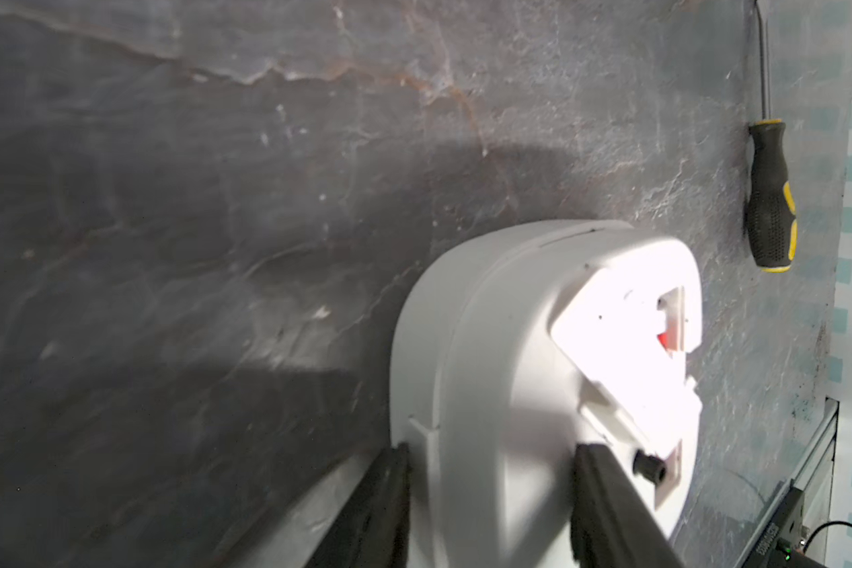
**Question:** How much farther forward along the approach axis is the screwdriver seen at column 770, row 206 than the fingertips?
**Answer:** Approx. 17.2 cm.

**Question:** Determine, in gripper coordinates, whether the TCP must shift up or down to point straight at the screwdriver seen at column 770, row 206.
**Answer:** Down.

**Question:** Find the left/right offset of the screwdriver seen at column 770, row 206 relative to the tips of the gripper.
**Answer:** Right 16.6 cm.

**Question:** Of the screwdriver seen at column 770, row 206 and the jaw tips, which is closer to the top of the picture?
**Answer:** The screwdriver seen at column 770, row 206.

